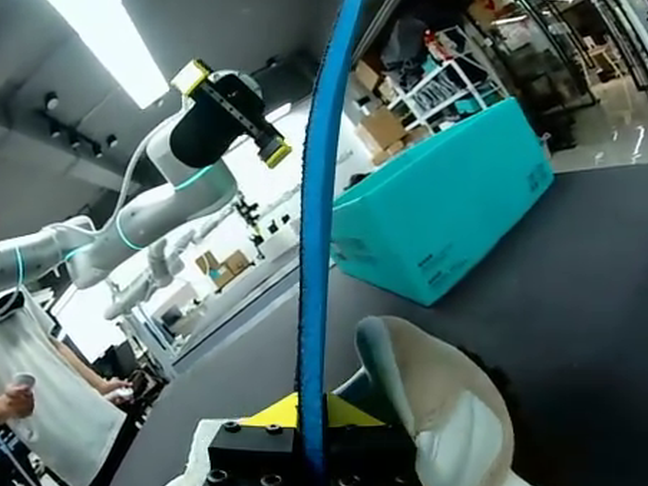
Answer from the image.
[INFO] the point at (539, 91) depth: 2.66 m
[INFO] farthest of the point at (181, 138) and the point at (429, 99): the point at (429, 99)
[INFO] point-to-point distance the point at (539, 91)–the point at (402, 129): 2.12 m
